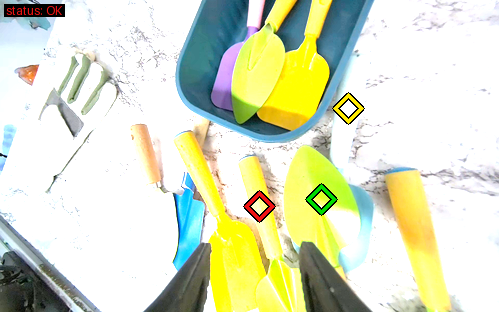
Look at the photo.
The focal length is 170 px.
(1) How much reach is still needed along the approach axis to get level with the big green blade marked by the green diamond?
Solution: 7.8 centimetres.
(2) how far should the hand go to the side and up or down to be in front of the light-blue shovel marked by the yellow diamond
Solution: 9.1 centimetres right / 5.1 centimetres up.
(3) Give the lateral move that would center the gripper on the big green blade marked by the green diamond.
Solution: 7.1 centimetres right.
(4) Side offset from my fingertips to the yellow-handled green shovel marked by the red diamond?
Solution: 0.8 centimetres right.
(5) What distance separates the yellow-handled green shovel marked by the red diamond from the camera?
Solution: 18.5 centimetres.
